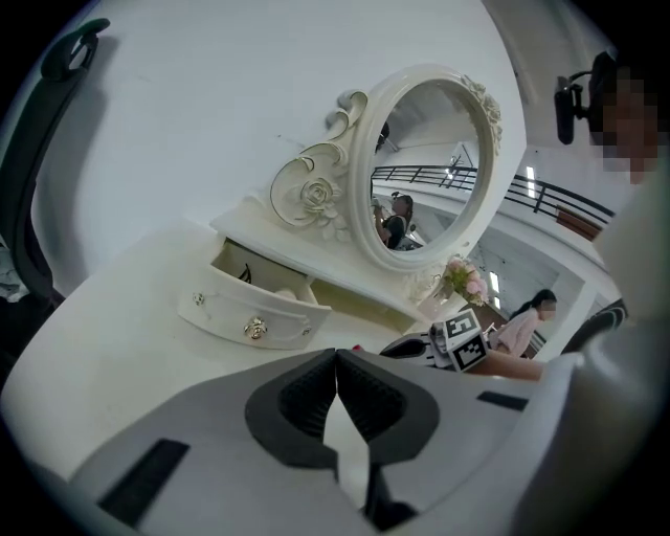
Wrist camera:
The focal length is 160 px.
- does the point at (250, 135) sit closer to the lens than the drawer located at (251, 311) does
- no
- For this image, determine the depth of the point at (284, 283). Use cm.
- 25.6 cm
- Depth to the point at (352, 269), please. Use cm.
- 41.0 cm
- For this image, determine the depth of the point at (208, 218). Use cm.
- 29.1 cm
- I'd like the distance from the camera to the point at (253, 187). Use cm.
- 29.2 cm
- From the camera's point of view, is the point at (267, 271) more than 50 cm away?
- no
